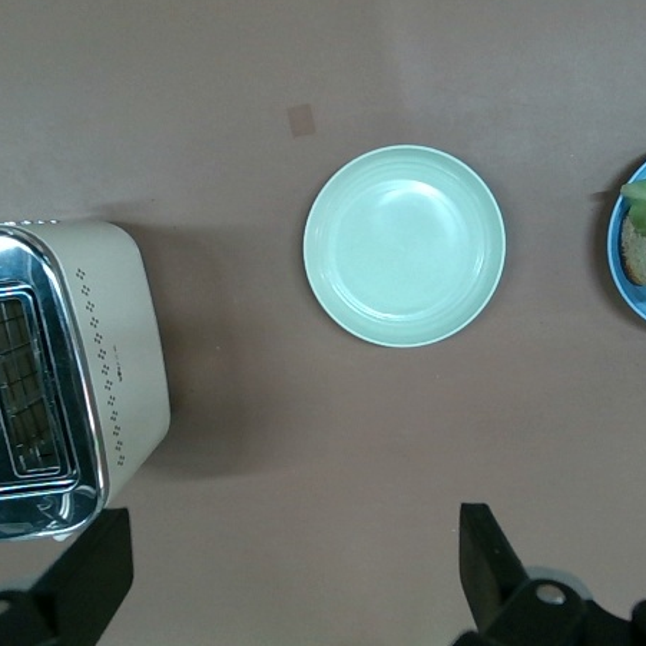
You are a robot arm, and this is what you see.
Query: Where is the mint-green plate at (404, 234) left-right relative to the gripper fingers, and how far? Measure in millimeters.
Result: Right by 81 mm.
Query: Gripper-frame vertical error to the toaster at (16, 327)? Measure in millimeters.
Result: Up by 24 mm.
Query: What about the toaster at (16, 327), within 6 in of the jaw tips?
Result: No.
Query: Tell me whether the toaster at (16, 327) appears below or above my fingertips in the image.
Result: Above.
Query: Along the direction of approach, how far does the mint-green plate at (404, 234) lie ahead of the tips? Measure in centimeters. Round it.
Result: 41 cm.
